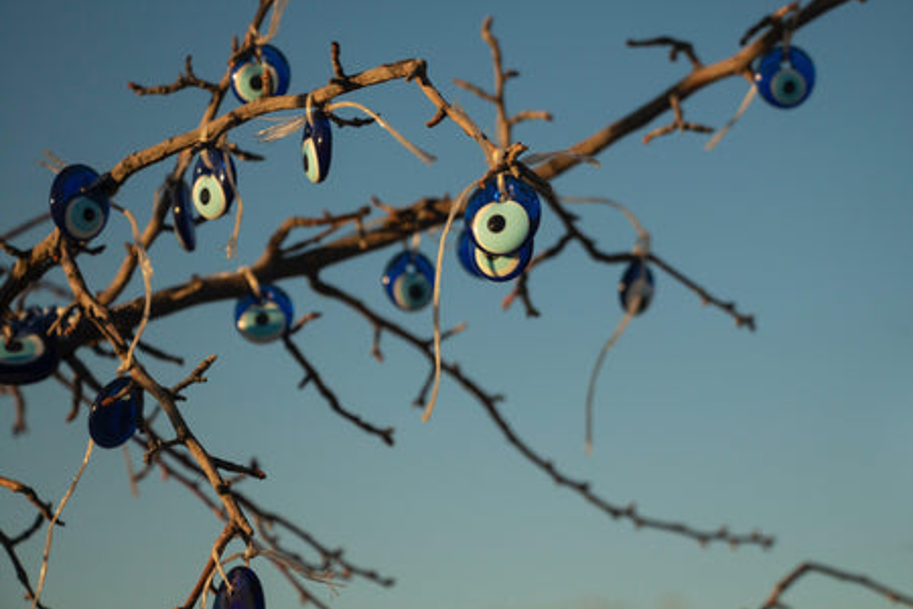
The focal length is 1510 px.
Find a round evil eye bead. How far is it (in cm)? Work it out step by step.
Pixel: (502, 216)
Opposite edges: (475, 242), (530, 189)
Apparent size = sqrt((530 - 475)^2 + (242 - 189)^2) = 76 px
Real size: about 3.7 cm
Depth = focal length * real size / apparent size = 1510 * 3.7 / 76 = 73.5 cm
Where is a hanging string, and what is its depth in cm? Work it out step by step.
Pixel: (627, 313)
Opposite edges: (589, 453), (619, 204)
Apparent size = sqrt((619 - 589)^2 + (453 - 204)^2) = 251 px
Real size: about 17.2 cm
Depth = focal length * real size / apparent size = 1510 * 17.2 / 251 = 103.5 cm
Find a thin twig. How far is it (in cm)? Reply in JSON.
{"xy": [838, 577], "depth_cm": 98.3}
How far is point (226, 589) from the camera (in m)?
0.74
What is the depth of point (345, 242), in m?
0.96
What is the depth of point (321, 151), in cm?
79.9
